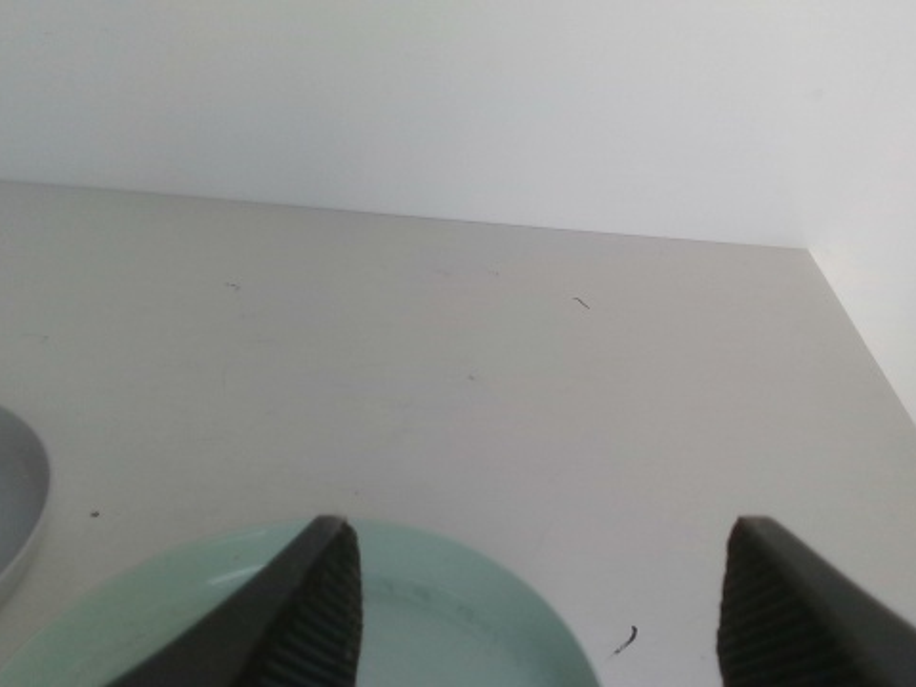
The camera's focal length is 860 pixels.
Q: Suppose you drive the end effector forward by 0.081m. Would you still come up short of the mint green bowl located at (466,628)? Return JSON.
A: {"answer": true}
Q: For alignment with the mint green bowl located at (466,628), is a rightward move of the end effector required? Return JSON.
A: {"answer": false}
